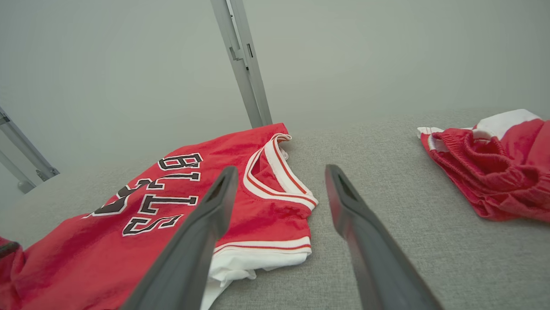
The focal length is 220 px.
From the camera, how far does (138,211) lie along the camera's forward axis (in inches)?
10.38

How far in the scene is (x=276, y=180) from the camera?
290 millimetres

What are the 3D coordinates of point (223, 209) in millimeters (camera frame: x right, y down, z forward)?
(-20, 21, 85)

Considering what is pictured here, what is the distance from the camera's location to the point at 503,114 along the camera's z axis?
0.264 metres

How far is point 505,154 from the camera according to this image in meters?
0.198

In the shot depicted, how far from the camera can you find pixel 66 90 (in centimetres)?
74.8

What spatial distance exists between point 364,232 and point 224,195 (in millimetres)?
53

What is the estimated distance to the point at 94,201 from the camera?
0.355 metres

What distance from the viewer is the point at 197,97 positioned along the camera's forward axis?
0.715 metres

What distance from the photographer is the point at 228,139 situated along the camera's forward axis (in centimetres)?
36.0

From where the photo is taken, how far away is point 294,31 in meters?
0.568

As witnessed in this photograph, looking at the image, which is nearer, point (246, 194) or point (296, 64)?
point (246, 194)

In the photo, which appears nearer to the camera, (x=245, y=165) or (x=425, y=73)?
(x=245, y=165)

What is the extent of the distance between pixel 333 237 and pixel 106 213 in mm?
256

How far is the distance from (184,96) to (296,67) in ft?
1.225

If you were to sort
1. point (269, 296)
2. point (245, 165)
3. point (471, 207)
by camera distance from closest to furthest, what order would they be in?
point (269, 296), point (471, 207), point (245, 165)

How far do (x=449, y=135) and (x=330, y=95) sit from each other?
0.439 m

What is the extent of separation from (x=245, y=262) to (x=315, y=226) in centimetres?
7.9

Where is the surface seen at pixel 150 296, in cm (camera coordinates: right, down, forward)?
(-3.1, 3.5, 5.3)

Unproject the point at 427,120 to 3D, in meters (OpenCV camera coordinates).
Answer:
(0.249, -0.056, 0.359)

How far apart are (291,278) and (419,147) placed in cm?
24.1

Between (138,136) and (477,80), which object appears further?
(138,136)

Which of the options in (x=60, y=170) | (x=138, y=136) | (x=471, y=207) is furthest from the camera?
(x=60, y=170)
